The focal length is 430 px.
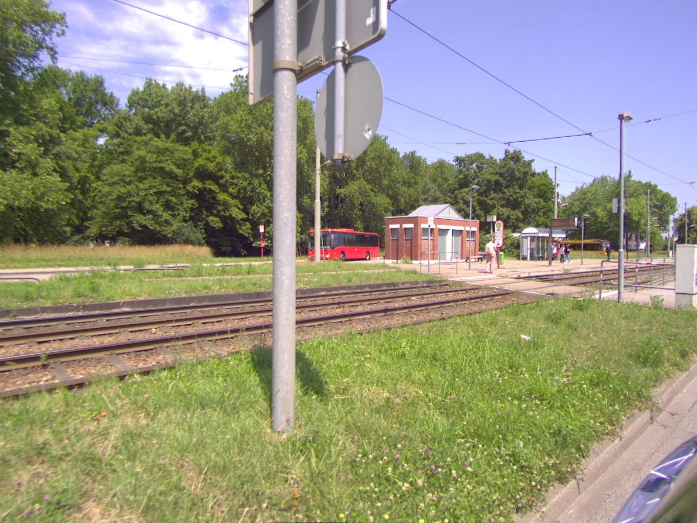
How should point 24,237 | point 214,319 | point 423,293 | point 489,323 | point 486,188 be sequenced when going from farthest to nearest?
point 486,188 → point 24,237 → point 423,293 → point 214,319 → point 489,323

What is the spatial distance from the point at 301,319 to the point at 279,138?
5.60 meters

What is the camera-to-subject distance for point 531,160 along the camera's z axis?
64178mm

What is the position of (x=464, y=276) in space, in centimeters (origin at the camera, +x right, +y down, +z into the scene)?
(495, 61, 1900)

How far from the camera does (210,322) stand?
791 centimetres

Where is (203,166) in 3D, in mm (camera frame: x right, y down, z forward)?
(-15169, -9550, 44015)

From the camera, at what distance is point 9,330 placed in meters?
6.98

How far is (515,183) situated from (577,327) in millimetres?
61176

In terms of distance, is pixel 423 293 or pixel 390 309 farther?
pixel 423 293

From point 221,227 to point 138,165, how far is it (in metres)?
10.9

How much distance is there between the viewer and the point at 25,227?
28211 millimetres

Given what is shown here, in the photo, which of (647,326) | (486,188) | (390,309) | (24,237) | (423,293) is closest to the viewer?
(647,326)

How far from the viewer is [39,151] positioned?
3166cm

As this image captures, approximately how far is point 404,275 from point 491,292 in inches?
175

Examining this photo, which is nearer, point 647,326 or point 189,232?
point 647,326

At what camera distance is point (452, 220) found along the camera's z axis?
33.5 meters

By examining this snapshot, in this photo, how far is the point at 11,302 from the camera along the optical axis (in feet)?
26.0

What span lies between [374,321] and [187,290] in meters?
5.08

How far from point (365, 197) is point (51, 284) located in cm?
6054

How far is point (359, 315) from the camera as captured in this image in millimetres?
9091

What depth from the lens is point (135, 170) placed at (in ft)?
140

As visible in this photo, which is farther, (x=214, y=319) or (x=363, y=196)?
(x=363, y=196)

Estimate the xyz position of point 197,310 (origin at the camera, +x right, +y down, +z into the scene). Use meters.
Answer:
(-3.40, 1.05, 9.49)
